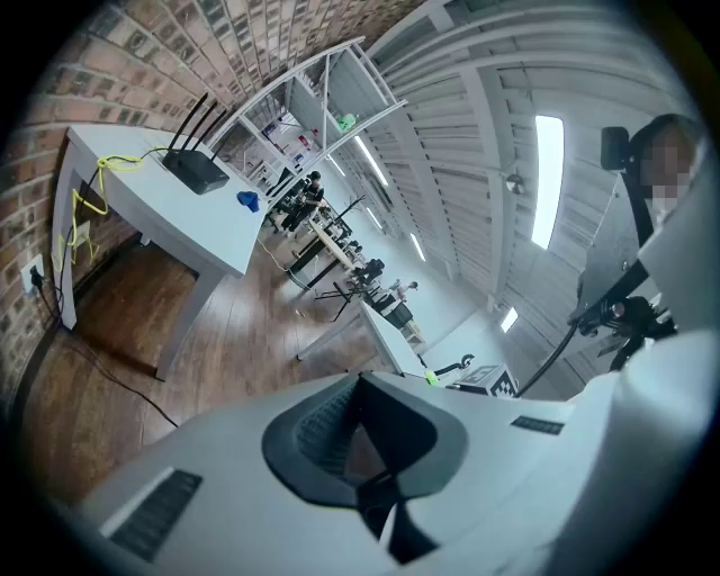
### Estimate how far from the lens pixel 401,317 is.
393 centimetres.

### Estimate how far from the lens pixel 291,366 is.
129 centimetres.

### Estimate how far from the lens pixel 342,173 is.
387 centimetres.

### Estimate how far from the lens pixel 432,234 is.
436 centimetres.

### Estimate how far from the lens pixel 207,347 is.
77 centimetres.

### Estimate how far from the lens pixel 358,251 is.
404 centimetres.

